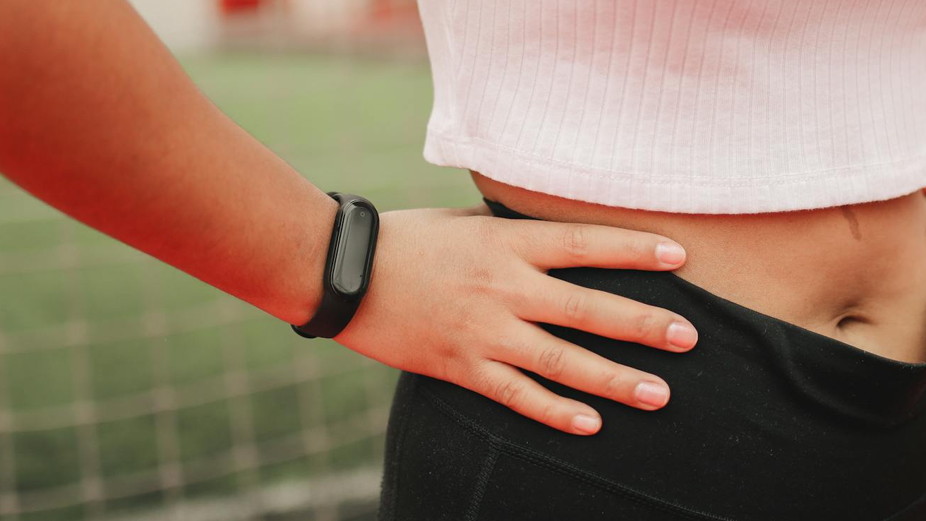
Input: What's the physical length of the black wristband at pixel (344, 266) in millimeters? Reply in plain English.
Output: It comes to about 70 millimeters.
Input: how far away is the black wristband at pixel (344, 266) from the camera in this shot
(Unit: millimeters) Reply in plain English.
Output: Depth: 671 millimeters.
